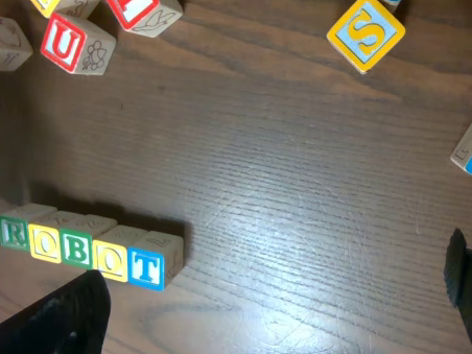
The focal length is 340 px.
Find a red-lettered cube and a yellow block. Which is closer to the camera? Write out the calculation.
Red-lettered cube: at (77, 45), depth ~ 21.6 cm
Yellow block: at (45, 237), depth ~ 26.1 cm
Depths: 21.6 < 26.1
Closer to the camera: red-lettered cube
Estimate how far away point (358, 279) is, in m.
0.237
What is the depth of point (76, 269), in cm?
30.2
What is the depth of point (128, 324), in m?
0.300
